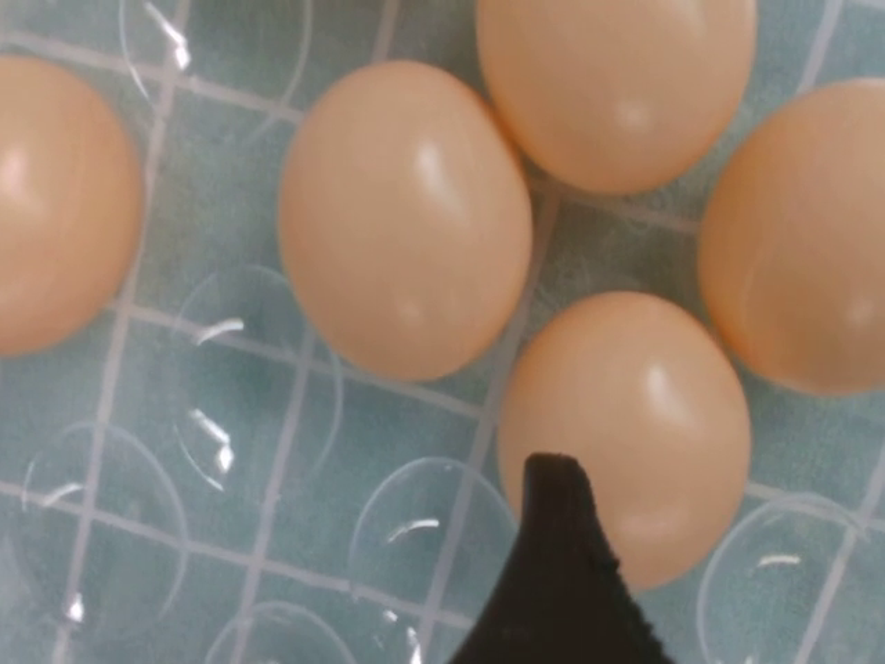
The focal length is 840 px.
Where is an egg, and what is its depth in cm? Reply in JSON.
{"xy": [625, 429], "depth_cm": 13.0}
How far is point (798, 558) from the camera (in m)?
0.174
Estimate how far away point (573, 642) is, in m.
0.067
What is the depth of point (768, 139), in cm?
12.6
